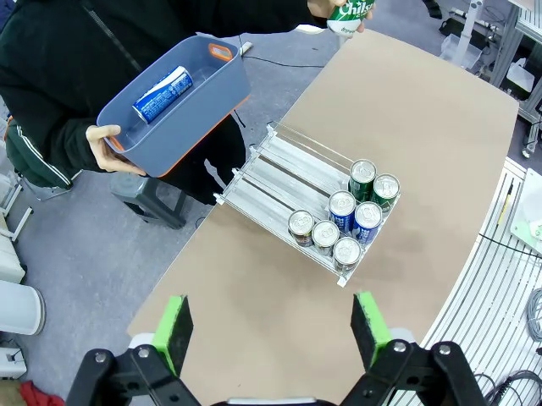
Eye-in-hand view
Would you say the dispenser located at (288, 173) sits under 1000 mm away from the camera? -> yes
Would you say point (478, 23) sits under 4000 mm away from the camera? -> yes
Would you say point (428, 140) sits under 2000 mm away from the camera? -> yes
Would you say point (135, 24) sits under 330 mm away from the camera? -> no
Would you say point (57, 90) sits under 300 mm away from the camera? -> no
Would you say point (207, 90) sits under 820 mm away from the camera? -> yes
